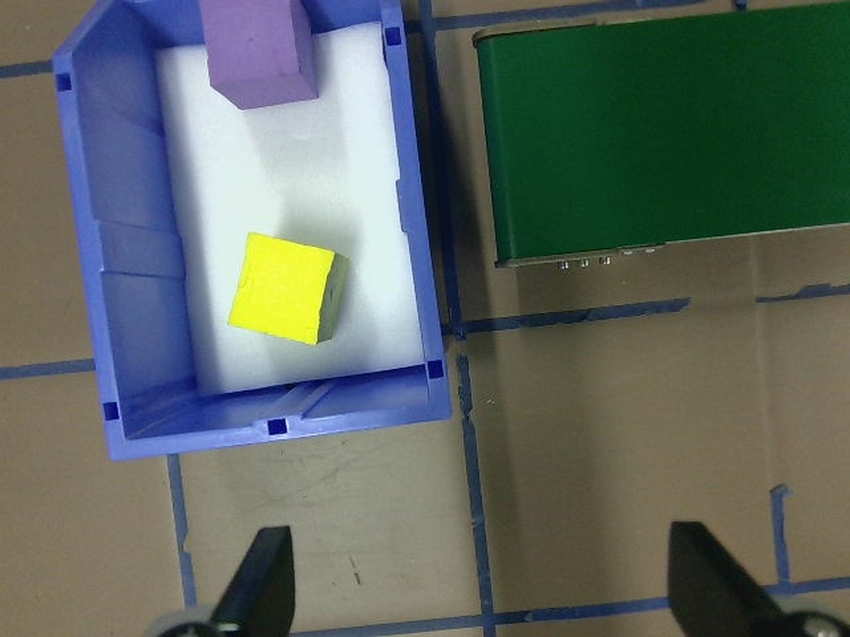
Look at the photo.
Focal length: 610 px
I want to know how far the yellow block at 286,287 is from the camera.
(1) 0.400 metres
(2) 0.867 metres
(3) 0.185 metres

(1)

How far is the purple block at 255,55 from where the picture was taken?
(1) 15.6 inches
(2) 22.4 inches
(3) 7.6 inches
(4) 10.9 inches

(1)

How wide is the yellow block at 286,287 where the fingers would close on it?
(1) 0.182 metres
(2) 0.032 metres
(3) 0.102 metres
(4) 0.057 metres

(4)

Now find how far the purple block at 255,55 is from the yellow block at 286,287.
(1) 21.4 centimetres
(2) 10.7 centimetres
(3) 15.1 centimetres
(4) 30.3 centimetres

(3)

